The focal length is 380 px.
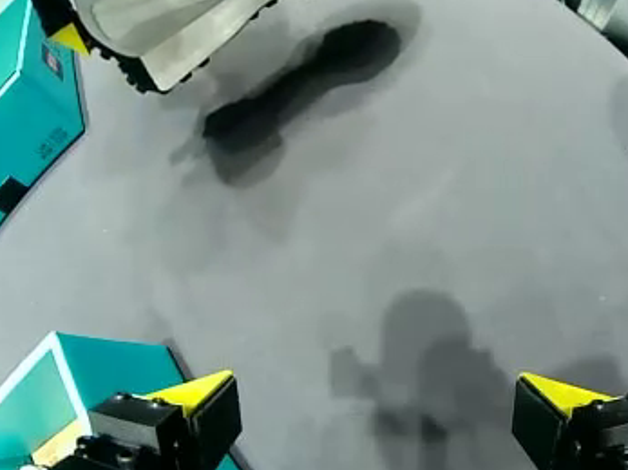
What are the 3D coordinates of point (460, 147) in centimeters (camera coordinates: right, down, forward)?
(13.5, -8.4, 33.5)

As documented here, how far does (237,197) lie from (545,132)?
311 millimetres

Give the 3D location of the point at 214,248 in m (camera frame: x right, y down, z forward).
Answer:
(-0.094, 0.012, 0.352)

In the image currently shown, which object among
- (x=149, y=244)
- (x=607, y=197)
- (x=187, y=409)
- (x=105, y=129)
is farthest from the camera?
(x=105, y=129)

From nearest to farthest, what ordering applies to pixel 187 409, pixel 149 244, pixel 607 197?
pixel 187 409 < pixel 607 197 < pixel 149 244

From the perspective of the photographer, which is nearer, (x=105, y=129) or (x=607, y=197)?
(x=607, y=197)

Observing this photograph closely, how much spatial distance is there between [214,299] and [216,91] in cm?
23.3

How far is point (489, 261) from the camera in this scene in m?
0.299

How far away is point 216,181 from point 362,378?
0.230m

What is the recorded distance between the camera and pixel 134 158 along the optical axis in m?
0.407

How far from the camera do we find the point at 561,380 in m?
0.256

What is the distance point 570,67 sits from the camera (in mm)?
339

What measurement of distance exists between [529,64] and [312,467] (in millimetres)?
463

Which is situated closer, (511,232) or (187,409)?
(187,409)

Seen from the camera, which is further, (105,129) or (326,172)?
(105,129)

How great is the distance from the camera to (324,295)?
319 mm

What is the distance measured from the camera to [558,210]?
29.8cm

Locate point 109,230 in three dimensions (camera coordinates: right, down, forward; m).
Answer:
(-0.230, -0.006, 0.385)

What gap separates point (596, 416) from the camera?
6.0cm

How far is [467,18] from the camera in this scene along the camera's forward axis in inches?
15.07

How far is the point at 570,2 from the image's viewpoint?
604 mm

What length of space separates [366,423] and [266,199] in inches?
8.47

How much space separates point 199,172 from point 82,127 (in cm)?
22.7
